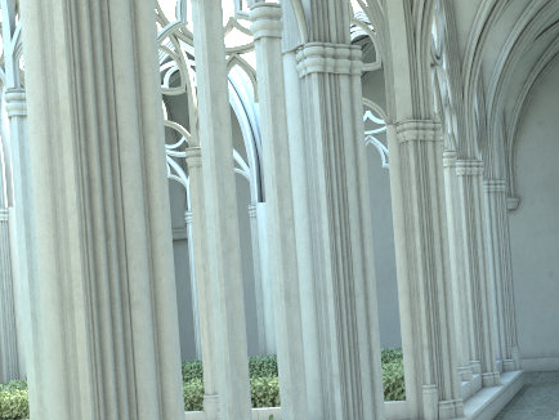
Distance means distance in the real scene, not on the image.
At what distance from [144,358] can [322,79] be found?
4.92 meters

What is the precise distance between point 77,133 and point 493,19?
47.9 ft

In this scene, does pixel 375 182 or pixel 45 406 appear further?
pixel 375 182

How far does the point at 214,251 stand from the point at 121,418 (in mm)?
2023

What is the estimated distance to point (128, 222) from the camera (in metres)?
5.29

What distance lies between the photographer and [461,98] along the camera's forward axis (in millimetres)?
18740

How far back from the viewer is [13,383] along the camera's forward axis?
19257 mm

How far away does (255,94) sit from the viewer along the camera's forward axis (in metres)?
15.1

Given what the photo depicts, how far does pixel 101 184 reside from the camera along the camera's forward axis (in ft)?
17.2

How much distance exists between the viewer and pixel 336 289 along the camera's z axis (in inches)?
377

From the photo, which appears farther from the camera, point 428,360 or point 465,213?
point 465,213

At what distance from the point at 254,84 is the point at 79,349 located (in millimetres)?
10256

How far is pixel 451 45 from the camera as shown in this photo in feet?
60.7

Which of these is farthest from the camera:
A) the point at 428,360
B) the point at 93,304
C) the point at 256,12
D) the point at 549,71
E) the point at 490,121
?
the point at 549,71

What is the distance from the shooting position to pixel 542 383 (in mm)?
22506

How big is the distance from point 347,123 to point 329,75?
0.43 metres

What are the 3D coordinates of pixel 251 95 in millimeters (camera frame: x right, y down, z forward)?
(-579, -2412, 24657)

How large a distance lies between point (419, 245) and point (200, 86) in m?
7.29

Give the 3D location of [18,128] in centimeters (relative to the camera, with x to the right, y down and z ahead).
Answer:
(-240, -75, 1076)

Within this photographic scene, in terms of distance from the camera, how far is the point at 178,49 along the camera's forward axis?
15416mm

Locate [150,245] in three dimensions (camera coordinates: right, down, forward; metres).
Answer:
(-0.60, 0.17, 5.36)

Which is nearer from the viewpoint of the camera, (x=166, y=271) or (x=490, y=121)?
(x=166, y=271)

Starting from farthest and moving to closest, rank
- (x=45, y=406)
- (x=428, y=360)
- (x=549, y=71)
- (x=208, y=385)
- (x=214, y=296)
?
(x=549, y=71) → (x=208, y=385) → (x=428, y=360) → (x=45, y=406) → (x=214, y=296)
